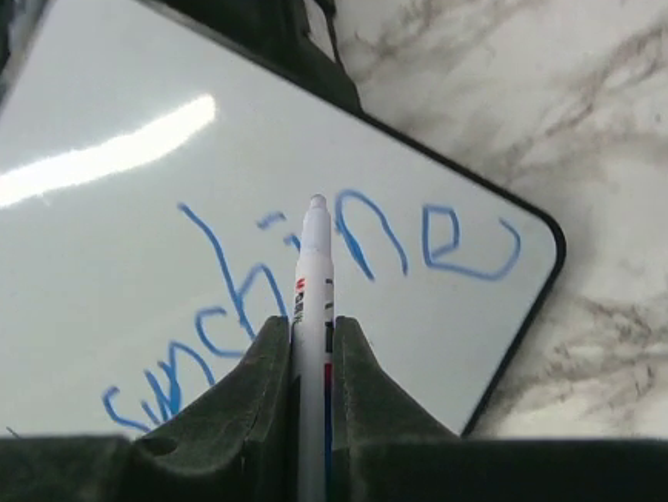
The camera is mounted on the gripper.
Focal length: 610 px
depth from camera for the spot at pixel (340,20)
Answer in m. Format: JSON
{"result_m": 0.502}
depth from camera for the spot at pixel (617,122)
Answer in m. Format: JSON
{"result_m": 0.350}
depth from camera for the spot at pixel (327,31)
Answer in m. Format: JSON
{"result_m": 0.477}
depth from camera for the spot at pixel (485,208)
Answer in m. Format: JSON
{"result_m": 0.320}
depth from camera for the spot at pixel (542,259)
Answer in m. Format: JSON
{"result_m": 0.325}
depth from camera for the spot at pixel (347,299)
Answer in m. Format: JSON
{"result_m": 0.323}
